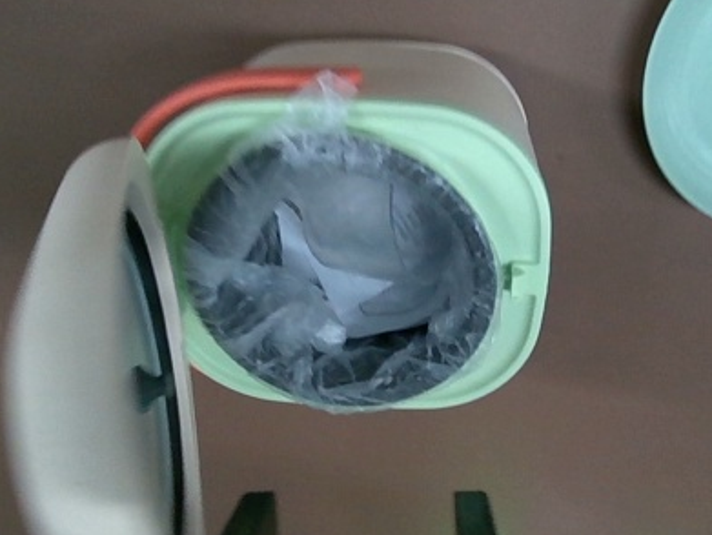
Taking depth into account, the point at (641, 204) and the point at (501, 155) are 216 millimeters apart.
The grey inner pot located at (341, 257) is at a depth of 308 millimeters.
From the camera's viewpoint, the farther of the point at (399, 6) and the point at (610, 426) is the point at (610, 426).
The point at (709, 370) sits 509 millimeters from the camera.
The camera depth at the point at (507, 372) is 332 millimeters.
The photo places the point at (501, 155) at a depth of 280 millimeters.
